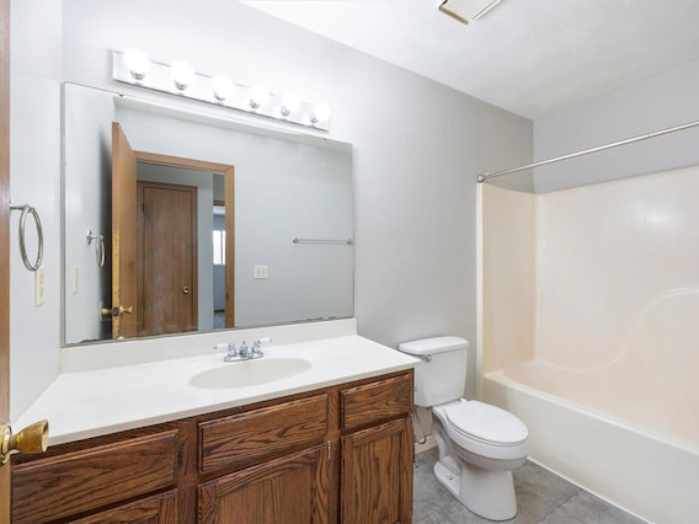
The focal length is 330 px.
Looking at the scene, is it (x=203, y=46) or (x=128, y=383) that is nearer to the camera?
(x=128, y=383)

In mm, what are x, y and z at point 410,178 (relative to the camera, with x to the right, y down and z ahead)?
(389, -526, 2058)

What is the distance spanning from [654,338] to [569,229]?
0.91 m

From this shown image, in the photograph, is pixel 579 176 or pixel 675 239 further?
pixel 579 176

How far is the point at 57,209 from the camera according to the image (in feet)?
3.95

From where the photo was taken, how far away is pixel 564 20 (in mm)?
1620

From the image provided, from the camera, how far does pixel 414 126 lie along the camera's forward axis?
2.08 metres

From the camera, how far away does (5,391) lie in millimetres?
585

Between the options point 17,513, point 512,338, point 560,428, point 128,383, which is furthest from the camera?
point 512,338

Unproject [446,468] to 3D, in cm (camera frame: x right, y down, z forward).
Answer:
(57, 121, 190)

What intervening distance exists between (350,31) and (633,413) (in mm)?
2886

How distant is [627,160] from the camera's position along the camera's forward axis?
2.25 metres

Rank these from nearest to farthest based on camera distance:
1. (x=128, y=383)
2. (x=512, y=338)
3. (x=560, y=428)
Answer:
(x=128, y=383)
(x=560, y=428)
(x=512, y=338)

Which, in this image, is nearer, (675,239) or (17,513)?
(17,513)

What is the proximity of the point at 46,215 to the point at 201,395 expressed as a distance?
0.77m

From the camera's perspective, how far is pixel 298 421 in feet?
3.69

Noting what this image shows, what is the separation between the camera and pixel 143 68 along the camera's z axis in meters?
1.35

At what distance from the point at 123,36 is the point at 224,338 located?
4.31ft

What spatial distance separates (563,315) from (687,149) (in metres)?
1.32

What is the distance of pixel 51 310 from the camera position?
115cm

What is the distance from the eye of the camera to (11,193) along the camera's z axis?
0.85 m

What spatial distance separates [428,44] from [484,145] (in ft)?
2.91

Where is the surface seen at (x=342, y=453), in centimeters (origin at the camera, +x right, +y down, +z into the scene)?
(-2, 71, 122)
